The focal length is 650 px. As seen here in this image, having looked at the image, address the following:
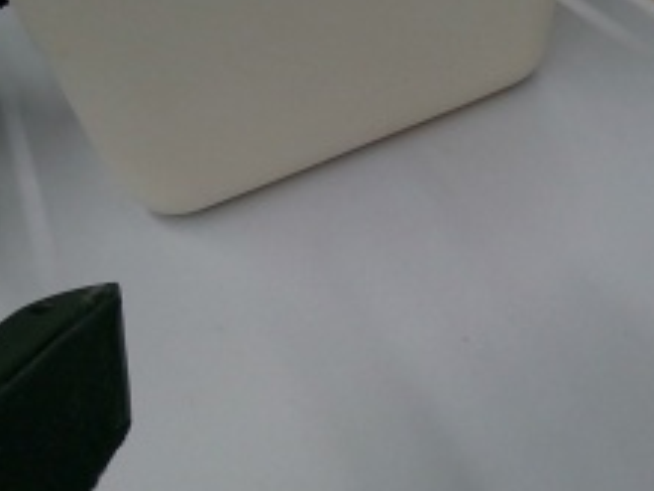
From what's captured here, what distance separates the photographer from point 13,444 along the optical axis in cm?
6.6

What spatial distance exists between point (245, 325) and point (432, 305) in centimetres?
8.1

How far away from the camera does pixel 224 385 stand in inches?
10.38

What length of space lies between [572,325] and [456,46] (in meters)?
0.15

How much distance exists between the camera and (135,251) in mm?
318

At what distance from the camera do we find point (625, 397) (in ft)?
0.77

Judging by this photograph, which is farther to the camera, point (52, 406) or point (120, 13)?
point (120, 13)

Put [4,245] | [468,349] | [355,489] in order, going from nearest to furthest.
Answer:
[355,489], [468,349], [4,245]

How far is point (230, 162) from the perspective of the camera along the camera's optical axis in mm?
304

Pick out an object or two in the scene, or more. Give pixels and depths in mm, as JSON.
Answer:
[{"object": "bin", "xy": [269, 34], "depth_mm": 265}]

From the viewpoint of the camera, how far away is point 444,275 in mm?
284

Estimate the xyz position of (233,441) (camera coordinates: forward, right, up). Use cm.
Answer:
(24.7, -3.5, -7.4)

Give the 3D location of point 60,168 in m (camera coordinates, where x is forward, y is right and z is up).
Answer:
(0.366, -0.145, 0.042)

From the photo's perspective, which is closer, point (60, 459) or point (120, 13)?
point (60, 459)

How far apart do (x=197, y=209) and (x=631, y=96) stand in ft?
0.79

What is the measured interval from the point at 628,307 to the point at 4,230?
0.990ft

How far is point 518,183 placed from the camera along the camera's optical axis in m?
0.32

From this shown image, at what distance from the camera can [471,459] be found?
228mm
